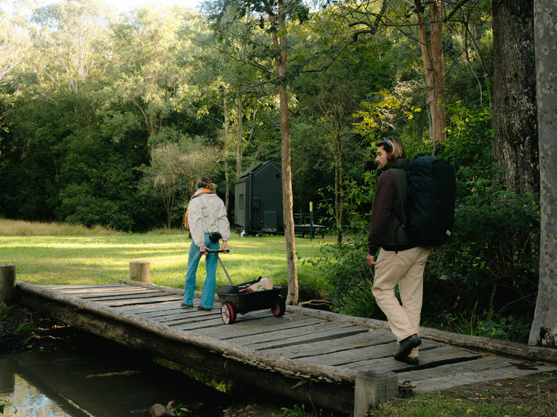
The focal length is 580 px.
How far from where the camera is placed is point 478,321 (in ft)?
22.2

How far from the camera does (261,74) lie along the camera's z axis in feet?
29.7

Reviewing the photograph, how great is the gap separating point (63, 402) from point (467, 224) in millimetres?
5129

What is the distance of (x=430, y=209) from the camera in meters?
4.93

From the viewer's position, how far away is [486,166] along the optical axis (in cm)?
737

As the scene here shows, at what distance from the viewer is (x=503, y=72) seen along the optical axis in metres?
7.53

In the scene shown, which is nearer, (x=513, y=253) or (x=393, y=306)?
(x=393, y=306)

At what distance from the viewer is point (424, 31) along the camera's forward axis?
46.7ft

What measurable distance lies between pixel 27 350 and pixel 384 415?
7091 mm

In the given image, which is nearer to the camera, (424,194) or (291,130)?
(424,194)

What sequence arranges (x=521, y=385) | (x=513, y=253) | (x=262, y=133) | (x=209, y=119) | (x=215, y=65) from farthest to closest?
(x=209, y=119) → (x=215, y=65) → (x=262, y=133) → (x=513, y=253) → (x=521, y=385)

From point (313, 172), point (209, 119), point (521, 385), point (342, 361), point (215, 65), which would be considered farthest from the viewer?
point (209, 119)

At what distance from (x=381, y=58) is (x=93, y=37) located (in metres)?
38.0

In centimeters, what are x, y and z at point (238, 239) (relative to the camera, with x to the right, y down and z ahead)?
(-189, 147, 2712)

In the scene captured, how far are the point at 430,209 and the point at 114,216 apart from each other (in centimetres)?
3666

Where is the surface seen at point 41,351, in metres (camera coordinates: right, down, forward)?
(-3.83, 2.31, 9.26)

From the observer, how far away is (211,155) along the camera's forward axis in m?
34.3

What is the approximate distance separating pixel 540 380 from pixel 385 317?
3133mm

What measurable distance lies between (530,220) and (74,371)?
20.6ft

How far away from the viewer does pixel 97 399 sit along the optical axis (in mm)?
6987

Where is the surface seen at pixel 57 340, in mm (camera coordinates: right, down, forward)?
(-3785, 2262, 9837)

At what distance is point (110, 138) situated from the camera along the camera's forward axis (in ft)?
139

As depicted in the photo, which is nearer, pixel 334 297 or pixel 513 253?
pixel 513 253
